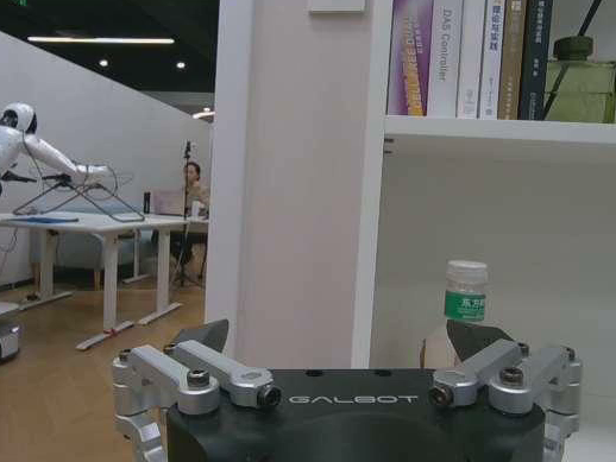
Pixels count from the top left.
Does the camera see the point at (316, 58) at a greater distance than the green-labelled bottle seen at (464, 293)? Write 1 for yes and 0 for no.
1
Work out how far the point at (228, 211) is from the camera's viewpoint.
Roughly 73.3 cm
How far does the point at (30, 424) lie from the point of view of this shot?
Roughly 194.8 cm
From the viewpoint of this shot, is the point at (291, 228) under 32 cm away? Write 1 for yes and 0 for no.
0
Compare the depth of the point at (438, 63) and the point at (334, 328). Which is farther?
The point at (334, 328)
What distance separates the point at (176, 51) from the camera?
Roughly 644.0 cm
